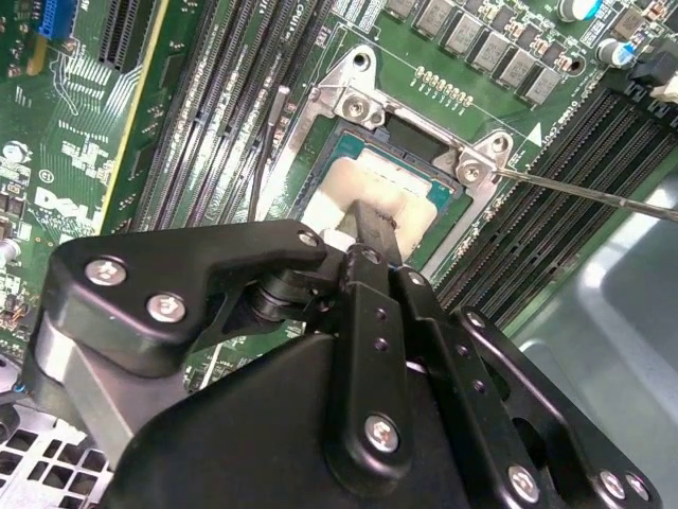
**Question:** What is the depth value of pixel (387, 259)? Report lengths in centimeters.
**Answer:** Around 13.4 cm

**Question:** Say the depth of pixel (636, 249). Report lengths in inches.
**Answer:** Around 6.3 in

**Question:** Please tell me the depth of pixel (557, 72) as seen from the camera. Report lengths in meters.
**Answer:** Around 0.137 m

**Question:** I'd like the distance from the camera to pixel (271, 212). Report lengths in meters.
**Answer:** Around 0.159 m

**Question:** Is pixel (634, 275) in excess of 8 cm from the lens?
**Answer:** Yes

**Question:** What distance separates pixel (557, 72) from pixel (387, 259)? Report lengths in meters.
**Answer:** Around 0.084 m

